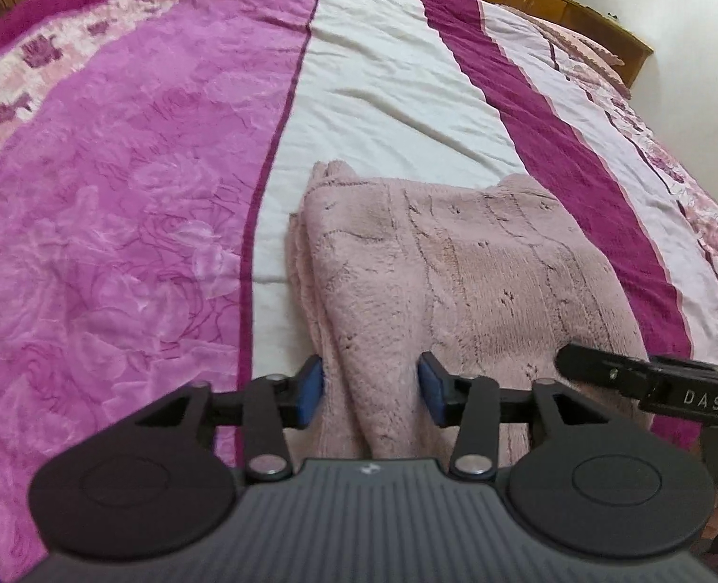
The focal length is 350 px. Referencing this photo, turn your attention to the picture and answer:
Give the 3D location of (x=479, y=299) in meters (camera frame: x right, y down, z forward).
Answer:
(0.069, 0.005, 0.193)

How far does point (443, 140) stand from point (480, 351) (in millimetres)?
282

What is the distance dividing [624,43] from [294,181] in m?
2.498

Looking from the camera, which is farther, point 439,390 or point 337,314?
point 337,314

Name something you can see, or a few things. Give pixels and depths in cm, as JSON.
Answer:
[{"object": "bed", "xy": [389, 104], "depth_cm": 38.0}]

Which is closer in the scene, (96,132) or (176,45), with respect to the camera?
(96,132)

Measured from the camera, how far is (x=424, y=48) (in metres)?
0.551

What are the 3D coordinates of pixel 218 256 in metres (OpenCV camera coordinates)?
(-0.097, -0.024, 0.228)

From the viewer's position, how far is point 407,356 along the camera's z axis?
0.496ft

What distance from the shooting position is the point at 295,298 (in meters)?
0.218

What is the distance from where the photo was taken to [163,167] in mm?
270

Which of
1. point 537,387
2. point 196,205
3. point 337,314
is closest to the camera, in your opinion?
point 537,387

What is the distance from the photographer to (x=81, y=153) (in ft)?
0.838

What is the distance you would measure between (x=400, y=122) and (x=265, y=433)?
15.19 inches

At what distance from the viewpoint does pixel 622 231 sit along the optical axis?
1.109 feet

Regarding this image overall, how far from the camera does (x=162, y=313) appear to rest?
19.7cm

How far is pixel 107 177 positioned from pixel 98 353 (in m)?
0.167

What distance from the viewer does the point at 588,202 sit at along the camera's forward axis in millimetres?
365
